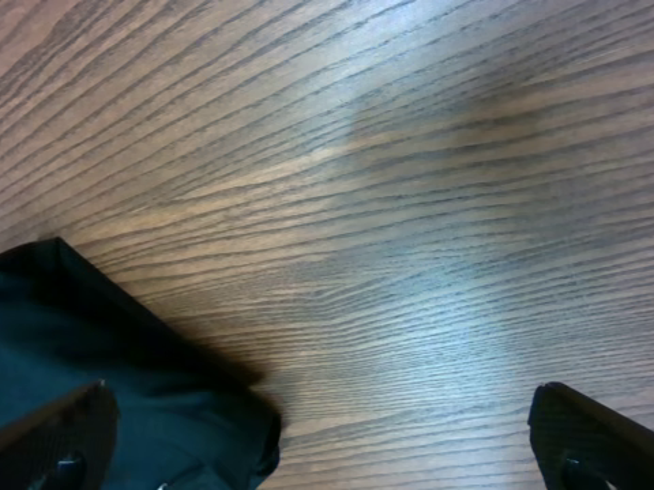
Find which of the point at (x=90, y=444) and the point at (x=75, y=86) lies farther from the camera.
the point at (x=75, y=86)
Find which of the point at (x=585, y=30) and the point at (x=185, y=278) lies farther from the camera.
the point at (x=185, y=278)
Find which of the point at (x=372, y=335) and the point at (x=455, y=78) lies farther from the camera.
the point at (x=372, y=335)
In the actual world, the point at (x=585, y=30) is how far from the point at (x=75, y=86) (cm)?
23.8 cm
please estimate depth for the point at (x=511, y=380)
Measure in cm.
23.8 cm
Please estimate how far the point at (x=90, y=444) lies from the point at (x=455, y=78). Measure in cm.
17.6 cm
